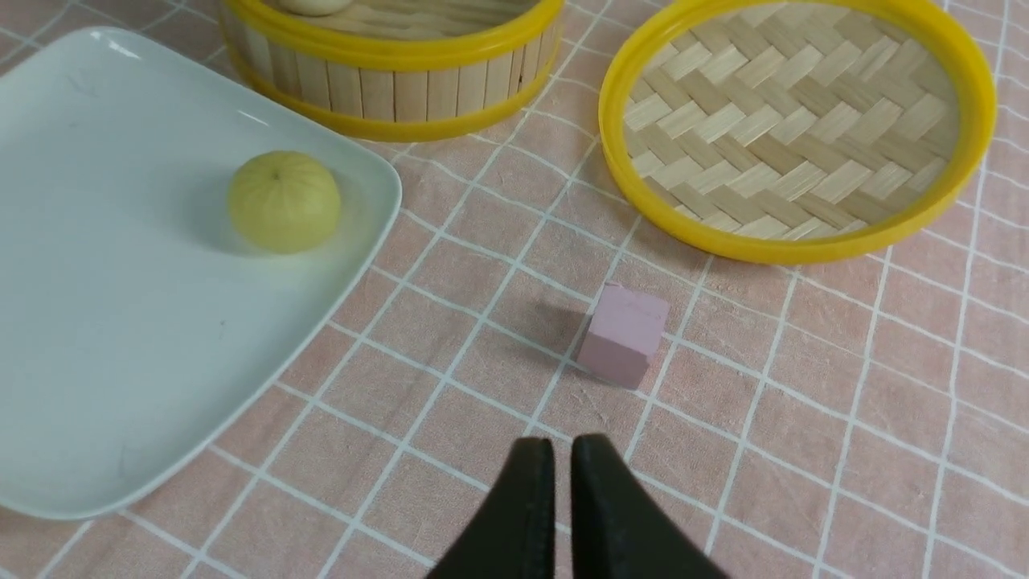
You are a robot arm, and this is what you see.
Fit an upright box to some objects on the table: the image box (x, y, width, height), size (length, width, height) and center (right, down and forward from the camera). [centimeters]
- pink block: [577, 283, 93, 106]; [3.7, 3.4, 3.5]; [5.4, 2.7, 37.0] cm

